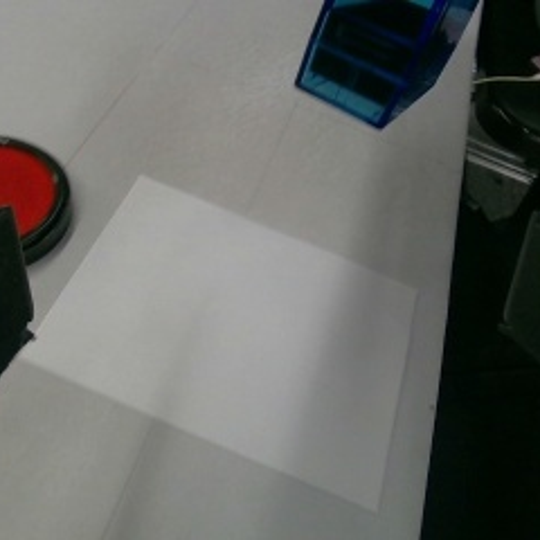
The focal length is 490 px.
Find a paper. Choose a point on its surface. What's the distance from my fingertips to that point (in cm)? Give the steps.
Where the fingertips would meet: at (257, 249), depth: about 10.8 cm
Paper: at (221, 325), depth: about 21.2 cm
Forward = object depth - fingertip depth = 21.2 - 10.8 = 10.4 cm
Right of the fingertips: about -1.1 cm
Down from the fingertips: about 2.8 cm
Total distance = sqrt(forward^2 + right^2 + down^2) = sqrt(10.4^2 + (-1.1)^2 + 2.8^2) = 10.8 cm
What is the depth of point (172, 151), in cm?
25.8
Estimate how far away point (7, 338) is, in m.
0.081
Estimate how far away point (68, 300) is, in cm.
20.5
